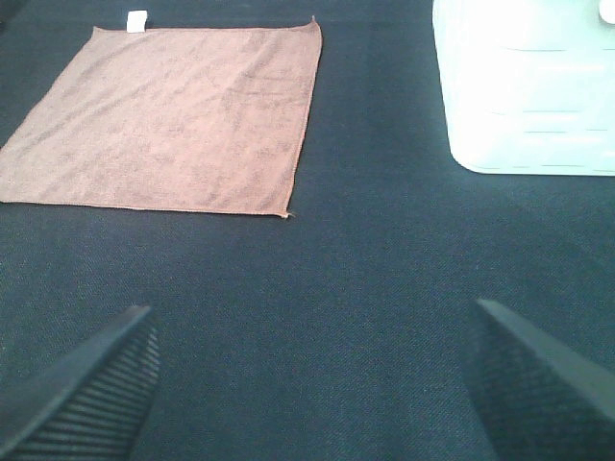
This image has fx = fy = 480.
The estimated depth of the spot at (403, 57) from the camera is 589 mm.
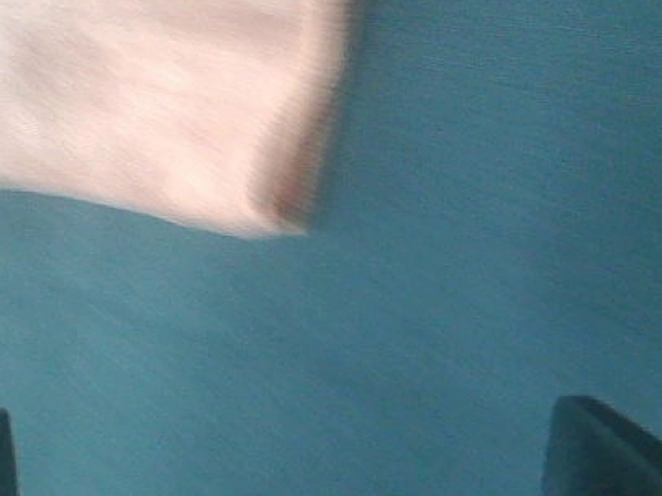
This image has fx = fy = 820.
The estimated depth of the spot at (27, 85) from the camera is 390 mm.
